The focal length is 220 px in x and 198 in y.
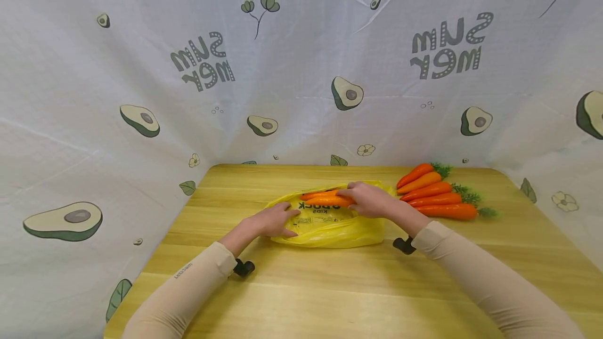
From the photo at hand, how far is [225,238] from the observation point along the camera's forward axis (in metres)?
0.453

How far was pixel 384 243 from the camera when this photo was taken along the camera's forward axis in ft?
1.742

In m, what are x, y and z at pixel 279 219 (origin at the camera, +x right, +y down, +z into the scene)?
(-0.030, 0.133, 0.526)

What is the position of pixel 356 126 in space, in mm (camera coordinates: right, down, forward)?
(193, -141, 660)

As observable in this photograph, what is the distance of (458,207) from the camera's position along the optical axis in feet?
1.838

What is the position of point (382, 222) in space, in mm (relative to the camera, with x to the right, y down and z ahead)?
(230, 150, 559)

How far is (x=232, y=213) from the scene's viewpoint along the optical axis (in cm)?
65.1

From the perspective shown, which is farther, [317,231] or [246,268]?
[317,231]

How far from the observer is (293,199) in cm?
67.1

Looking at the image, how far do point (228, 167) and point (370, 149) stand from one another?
50.9cm

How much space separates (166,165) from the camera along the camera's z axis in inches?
23.34

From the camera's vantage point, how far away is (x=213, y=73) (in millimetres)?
594

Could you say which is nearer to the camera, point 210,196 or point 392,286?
point 392,286

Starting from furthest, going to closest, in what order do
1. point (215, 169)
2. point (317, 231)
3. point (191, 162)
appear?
point (215, 169) → point (191, 162) → point (317, 231)

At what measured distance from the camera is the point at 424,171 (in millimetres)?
685

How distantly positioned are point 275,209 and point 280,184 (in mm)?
184

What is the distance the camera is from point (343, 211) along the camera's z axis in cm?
61.3

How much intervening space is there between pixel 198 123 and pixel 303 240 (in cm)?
48.7

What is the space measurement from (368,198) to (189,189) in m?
0.544

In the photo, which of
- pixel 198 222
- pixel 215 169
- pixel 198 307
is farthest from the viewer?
pixel 215 169

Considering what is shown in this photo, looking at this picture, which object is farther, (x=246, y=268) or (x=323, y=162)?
(x=323, y=162)

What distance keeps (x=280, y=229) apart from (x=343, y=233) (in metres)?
0.150

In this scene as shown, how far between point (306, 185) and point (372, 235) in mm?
260
